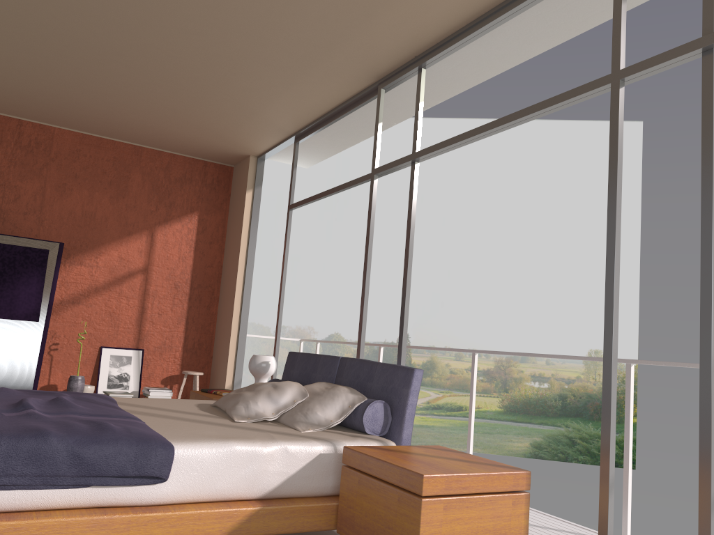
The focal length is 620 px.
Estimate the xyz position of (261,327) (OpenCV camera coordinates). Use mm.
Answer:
(-3762, 2384, 24442)

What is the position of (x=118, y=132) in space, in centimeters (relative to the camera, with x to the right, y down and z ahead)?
(-262, -148, 680)

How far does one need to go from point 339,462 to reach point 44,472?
1276 millimetres

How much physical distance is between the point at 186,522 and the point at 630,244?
22868mm

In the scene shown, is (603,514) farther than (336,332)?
No

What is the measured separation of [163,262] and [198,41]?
129 inches

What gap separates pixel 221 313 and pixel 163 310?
658 millimetres

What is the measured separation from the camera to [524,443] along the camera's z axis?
72.9 feet

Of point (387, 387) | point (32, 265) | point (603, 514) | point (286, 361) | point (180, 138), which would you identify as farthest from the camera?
point (180, 138)

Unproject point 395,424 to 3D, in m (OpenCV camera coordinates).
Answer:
(0.20, 0.84, 3.32)

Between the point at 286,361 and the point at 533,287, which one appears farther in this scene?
the point at 533,287

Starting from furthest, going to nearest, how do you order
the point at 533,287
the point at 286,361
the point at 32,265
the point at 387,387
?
1. the point at 533,287
2. the point at 32,265
3. the point at 286,361
4. the point at 387,387

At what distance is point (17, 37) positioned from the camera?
4730 mm

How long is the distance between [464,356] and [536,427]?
3549mm

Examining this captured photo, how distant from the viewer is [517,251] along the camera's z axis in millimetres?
23257

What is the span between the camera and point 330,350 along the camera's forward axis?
23.9m

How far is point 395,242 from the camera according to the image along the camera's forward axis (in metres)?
24.1

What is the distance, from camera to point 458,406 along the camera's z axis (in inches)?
897

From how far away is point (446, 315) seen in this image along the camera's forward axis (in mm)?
23341

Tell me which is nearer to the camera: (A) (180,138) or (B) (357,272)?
(A) (180,138)

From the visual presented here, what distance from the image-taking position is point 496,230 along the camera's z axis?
23.5m

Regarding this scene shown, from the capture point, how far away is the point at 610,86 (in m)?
3.00

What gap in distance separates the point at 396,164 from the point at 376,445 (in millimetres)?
2233
